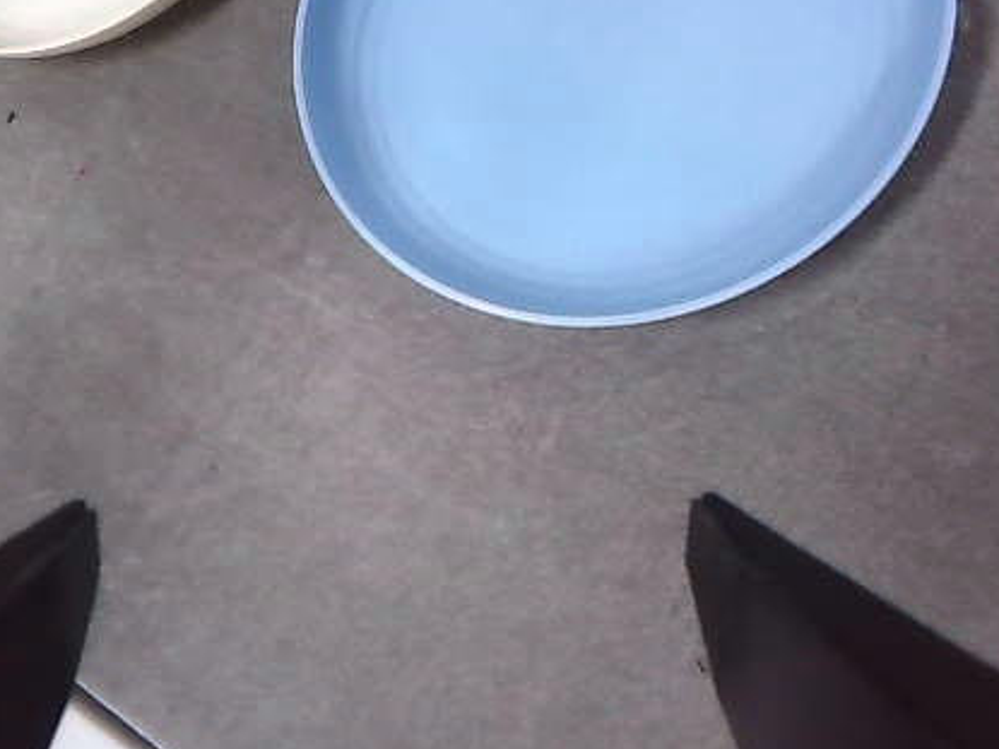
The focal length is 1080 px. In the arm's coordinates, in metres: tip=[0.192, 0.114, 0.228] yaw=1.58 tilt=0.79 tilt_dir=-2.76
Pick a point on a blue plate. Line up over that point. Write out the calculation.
Blue plate: pixel (627, 10)
Going straight down, the gripper lands at: (643, 623)
Offset right in the image ≈ 0.010 m
Offset up in the image ≈ 0.188 m
Image right, in the arm's axes = (cos(yaw), sin(yaw)) = (cos(1.58), sin(1.58)) = (-0.009, 1.000)
Image up, in the arm's axes = (-sin(yaw), cos(yaw)) = (-1.000, -0.009)
Move = offset right × image right + offset up × image up = 0.010 × (-0.009, 1.000) + 0.188 × (-1.000, -0.009) = (-0.188, 0.008) m
New position = tip + move = (0.192, 0.114) + (-0.188, 0.008) = (0.004, 0.122) m
Distance to move = √((-0.188)² + 0.008²) = 0.188 m
Lined up already (within 0.02 m)? 0.188 ≥ 0.02, so no
